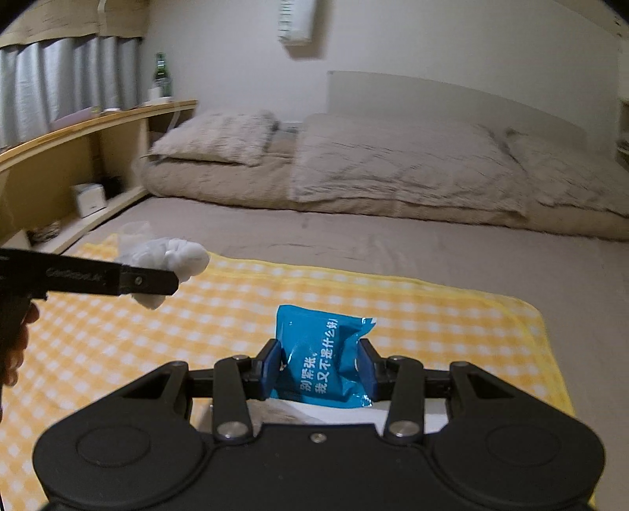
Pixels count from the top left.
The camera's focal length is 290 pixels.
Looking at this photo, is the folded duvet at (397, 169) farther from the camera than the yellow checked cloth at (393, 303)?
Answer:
yes
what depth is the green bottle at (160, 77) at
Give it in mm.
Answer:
901 mm
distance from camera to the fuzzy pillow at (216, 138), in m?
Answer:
0.795 m
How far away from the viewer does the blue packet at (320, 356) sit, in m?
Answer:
0.129 m
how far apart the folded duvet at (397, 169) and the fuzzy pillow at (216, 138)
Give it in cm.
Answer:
55.0 cm
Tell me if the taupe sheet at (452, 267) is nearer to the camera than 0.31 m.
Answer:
no
